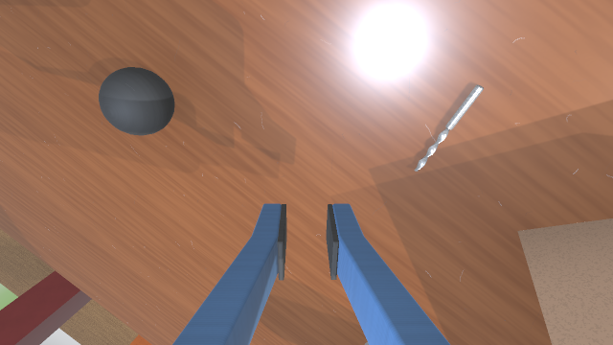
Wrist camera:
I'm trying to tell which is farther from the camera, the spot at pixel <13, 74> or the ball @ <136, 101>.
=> That's the spot at pixel <13, 74>.
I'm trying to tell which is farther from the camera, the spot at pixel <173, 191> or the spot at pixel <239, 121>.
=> That's the spot at pixel <173, 191>.
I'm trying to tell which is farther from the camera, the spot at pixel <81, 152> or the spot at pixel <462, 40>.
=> That's the spot at pixel <81, 152>.
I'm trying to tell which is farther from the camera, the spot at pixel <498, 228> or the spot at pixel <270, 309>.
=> That's the spot at pixel <270, 309>.
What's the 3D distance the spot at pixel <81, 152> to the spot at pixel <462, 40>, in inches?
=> My estimate is 12in.
